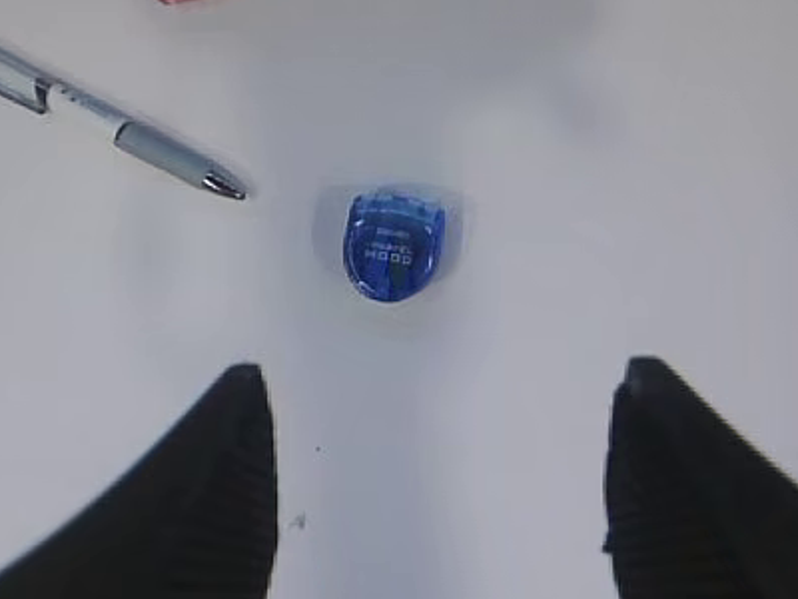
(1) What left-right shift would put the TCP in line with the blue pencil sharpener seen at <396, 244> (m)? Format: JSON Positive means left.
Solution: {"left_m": 0.011}
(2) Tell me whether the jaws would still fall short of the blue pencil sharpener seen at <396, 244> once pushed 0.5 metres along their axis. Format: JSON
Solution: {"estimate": false}
